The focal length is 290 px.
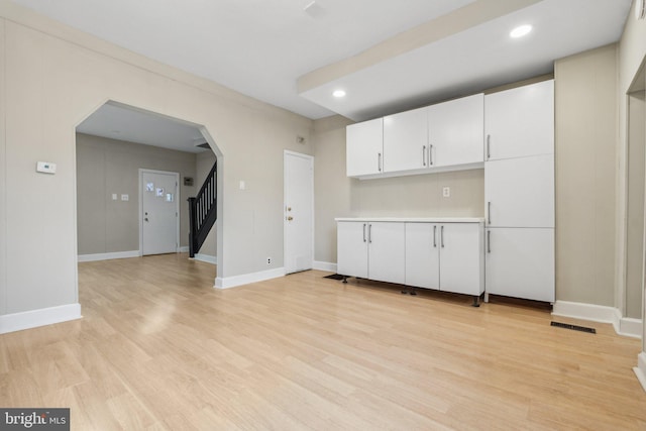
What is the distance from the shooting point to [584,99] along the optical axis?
2773 millimetres

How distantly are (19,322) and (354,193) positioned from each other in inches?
164

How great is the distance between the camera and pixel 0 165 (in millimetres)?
2393

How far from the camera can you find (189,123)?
3.68 metres

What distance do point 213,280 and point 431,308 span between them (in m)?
3.20

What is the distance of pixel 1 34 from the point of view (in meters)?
2.39

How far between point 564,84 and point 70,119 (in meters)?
4.86

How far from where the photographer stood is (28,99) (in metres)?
2.53

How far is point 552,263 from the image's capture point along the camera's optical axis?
2.89 meters

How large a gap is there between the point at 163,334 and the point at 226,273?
1.59 meters

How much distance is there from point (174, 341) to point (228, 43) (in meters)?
2.85

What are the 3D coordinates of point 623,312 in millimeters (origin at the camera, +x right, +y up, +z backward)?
(2506, -809, -2395)

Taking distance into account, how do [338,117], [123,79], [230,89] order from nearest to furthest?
[123,79] → [230,89] → [338,117]

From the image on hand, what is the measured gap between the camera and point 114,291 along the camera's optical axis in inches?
149

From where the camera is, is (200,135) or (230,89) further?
(200,135)

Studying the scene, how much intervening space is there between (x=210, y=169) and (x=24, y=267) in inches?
218

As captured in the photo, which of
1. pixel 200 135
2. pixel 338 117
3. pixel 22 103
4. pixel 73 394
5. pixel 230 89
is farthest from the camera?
pixel 200 135

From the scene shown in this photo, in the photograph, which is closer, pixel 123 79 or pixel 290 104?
pixel 123 79

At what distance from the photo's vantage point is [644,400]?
1536 millimetres

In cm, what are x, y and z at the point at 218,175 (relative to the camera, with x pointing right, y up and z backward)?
(-148, 57, -407)

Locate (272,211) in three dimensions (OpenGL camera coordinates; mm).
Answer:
(-829, 66, -4664)

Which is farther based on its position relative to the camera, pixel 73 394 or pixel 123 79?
pixel 123 79

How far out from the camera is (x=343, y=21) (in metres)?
2.62
